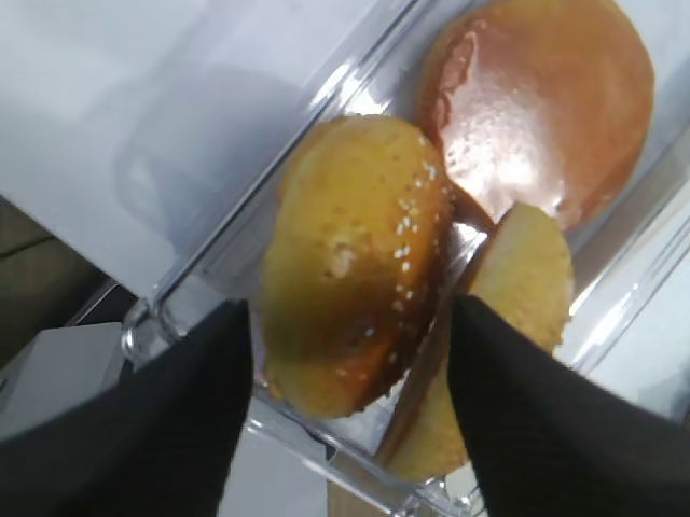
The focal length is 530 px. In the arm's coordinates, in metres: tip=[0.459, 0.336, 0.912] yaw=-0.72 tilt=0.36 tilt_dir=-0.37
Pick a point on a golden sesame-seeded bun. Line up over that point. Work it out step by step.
Golden sesame-seeded bun: pixel (357, 259)
Spot straight below the gripper: (348, 353)
Error right in the picture: about 0.002 m
Error up in the picture: about 0.022 m
Picture right, in the arm's axes = (cos(yaw), sin(yaw)) = (cos(-0.72), sin(-0.72)) = (0.752, -0.659)
Picture up, in the arm's axes = (-sin(yaw), cos(yaw)) = (0.659, 0.752)
Move = error right * picture right + error up * picture up = 0.002 * (0.752, -0.659) + 0.022 * (0.659, 0.752) = (0.016, 0.015) m
New position = tip + move = (0.459, 0.336) + (0.016, 0.015) = (0.475, 0.351) m
Length of the move = sqrt(0.016^2 + 0.015^2) = 0.022 m
Lined up to begin with (within 0.02 m)? 0.022 >= 0.02, so no
